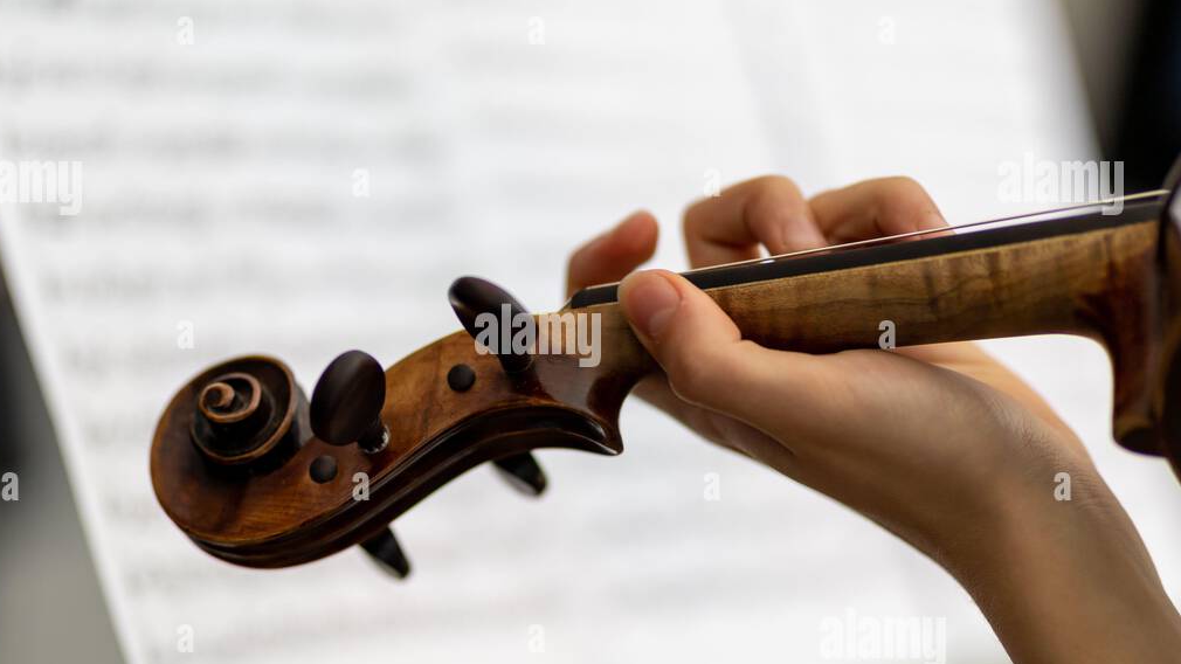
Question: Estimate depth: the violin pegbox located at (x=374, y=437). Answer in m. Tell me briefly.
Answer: Roughly 0.239 metres from the viewpoint.

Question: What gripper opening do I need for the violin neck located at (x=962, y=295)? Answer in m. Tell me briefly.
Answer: About 0.023 metres.

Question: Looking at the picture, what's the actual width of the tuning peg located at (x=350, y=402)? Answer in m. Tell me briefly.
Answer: About 0.019 metres, judging by the image.

